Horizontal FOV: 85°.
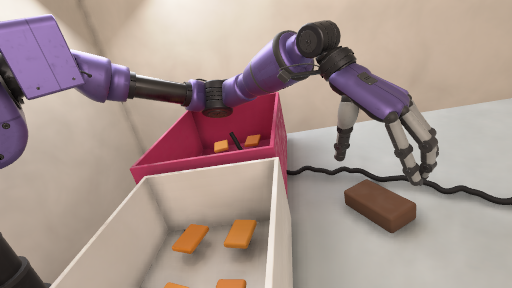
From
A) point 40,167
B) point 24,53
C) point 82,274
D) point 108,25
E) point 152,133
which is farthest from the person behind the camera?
point 152,133

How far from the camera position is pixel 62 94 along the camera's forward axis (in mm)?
1818

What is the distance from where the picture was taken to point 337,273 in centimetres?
60.8

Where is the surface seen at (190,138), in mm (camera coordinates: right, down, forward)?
(-287, -24, 1237)

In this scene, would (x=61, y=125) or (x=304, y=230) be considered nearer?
(x=304, y=230)

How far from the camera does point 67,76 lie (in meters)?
0.698

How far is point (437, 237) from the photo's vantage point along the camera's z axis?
0.637 metres

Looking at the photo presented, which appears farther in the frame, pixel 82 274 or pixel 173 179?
pixel 173 179

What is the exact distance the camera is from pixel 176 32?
2.117 metres

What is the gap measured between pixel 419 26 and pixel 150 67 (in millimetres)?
2004

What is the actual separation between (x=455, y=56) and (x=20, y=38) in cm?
241.3

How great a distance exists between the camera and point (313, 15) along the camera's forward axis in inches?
77.95

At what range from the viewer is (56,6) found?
1879 millimetres

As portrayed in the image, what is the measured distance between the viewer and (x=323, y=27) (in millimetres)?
653

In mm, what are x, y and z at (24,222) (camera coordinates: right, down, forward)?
(-1200, 407, 1461)

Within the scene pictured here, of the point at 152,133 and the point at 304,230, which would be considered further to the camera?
the point at 152,133

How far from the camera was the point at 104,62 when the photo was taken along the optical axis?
79.4 centimetres

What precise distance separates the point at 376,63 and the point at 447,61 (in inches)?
19.30

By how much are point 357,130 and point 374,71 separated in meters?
1.096

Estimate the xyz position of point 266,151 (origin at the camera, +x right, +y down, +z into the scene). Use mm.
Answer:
(28, 20, 739)

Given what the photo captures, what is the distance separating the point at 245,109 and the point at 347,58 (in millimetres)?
670

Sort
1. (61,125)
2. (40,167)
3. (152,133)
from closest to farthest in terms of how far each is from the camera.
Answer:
(40,167)
(61,125)
(152,133)

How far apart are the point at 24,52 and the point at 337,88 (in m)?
0.721
